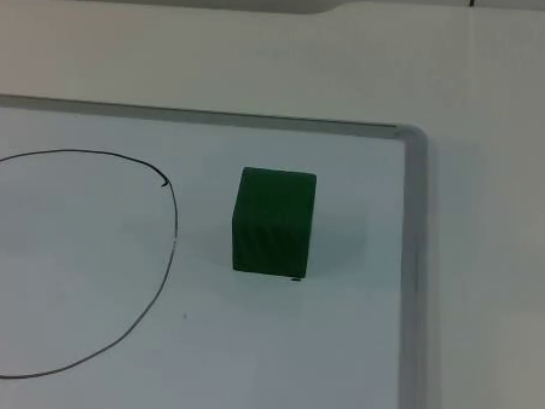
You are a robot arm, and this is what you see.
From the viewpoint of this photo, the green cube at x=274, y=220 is 451 mm away.
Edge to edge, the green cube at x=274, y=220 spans 49 mm.
